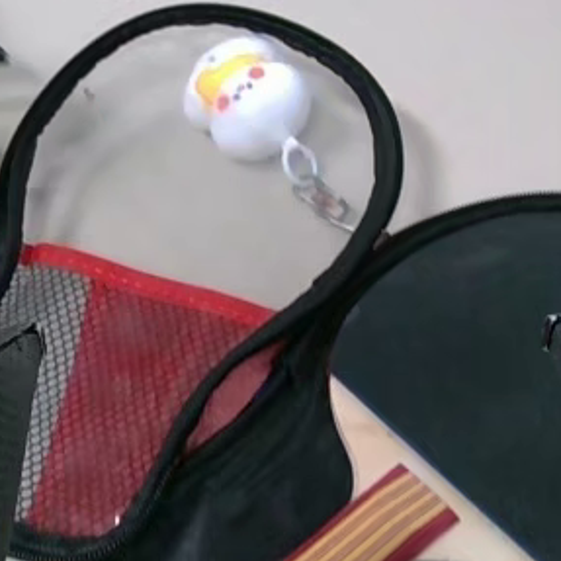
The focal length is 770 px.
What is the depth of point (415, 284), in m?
0.307
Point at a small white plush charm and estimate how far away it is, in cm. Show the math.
Position in the image: (249, 96)
Edges: (203, 55), (290, 137)
Apparent size = sqrt((290 - 203)^2 + (137 - 55)^2) = 120 px
True size: about 6.0 cm
Depth = focal length * true size / apparent size = 770 * 6.0 / 120 = 38.5 cm
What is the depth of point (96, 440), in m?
0.275
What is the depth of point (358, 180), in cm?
35.3
